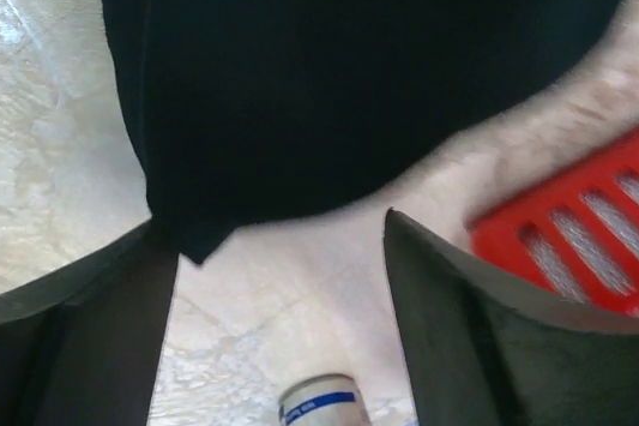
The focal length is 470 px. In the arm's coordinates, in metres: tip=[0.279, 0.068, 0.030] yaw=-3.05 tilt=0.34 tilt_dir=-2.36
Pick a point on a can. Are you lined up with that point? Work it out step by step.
Can: at (324, 415)
Where the gripper would land: (262, 172)
Error right in the picture: about 0.026 m
Error up in the picture: about -0.172 m
Picture right, in the arm's axes = (cos(yaw), sin(yaw)) = (cos(-3.05), sin(-3.05)) = (-0.996, -0.091)
Picture up, in the arm's axes = (-sin(yaw), cos(yaw)) = (0.091, -0.996)
Move = error right * picture right + error up * picture up = 0.026 * (-0.996, -0.091) + (-0.172) * (0.091, -0.996) = (-0.042, 0.169) m
Goal = tip + move = (0.279, 0.068) + (-0.042, 0.169) = (0.237, 0.237) m
Distance to move = sqrt((-0.042)^2 + 0.169^2) = 0.174 m
Lined up (within 0.02 m)? 0.174 >= 0.02, so no
